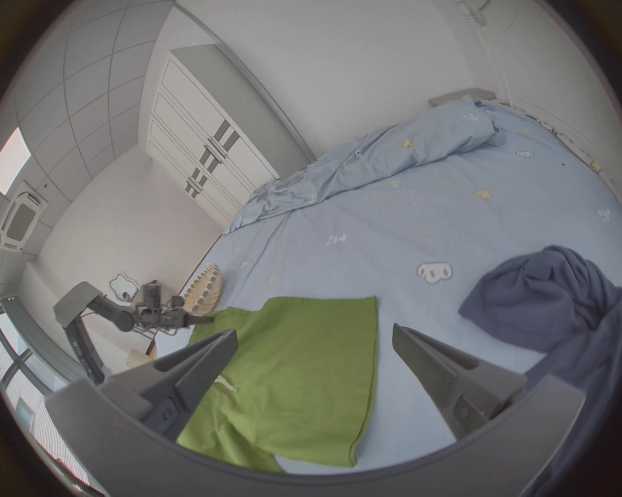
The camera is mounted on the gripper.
Along the camera's viewing axis, the surface at (299, 327) is 283 mm out.
The estimated distance from the surface at (451, 190) to the surface at (209, 326) is 715 mm.
Looking at the surface at (215, 115) and the surface at (209, 326), the one further back is the surface at (215, 115).
Measured point to point, the surface at (179, 126) and the surface at (215, 115) are 535 mm apart.
The surface at (169, 270) and the surface at (299, 327) are 3296 mm apart.
